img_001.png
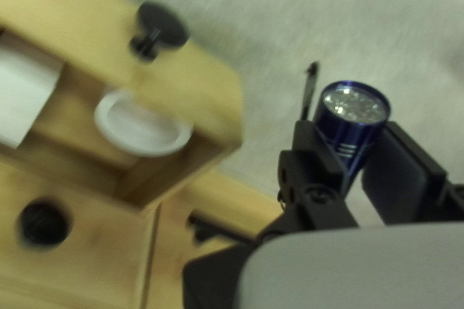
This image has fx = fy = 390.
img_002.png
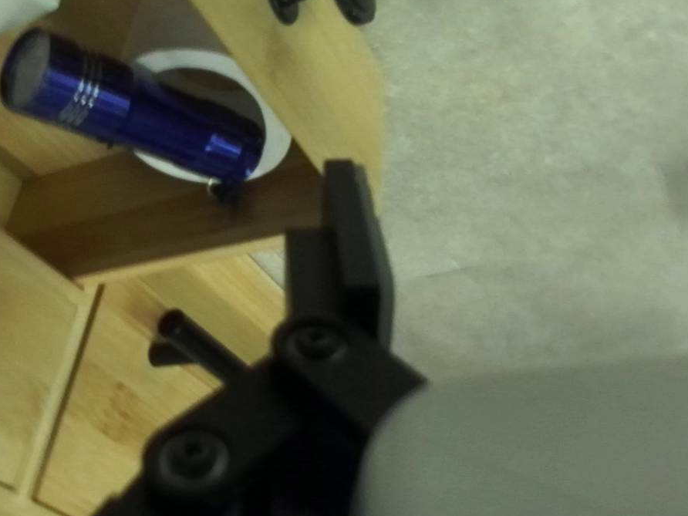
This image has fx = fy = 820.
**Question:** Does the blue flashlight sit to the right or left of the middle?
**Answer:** left

